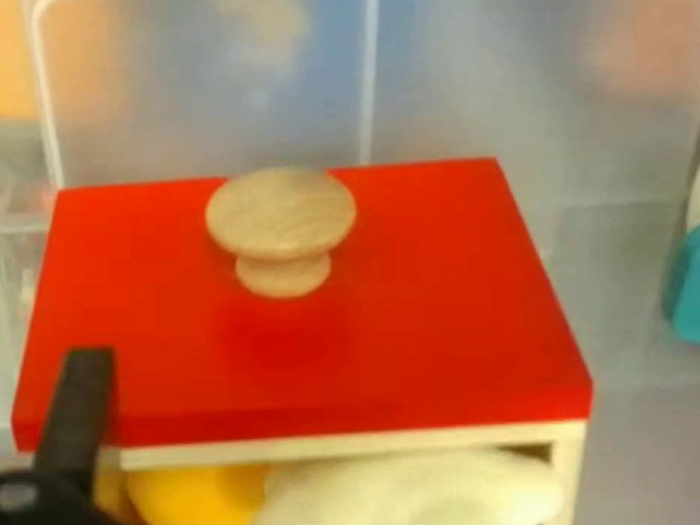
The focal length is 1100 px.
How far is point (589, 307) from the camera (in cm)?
33.4
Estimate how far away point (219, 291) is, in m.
0.250
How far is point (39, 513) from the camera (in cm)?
11.1
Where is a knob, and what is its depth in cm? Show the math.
Pixel: (282, 212)
Edge pixels: (208, 233), (350, 233)
Apparent size = 350 - 208 = 142 px
Real size ~ 3.0 cm
Distance from the camera = focal length * real size / apparent size = 1100 * 3.0 / 142 = 23.2 cm
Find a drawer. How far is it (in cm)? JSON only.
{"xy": [378, 348], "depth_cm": 22.8}
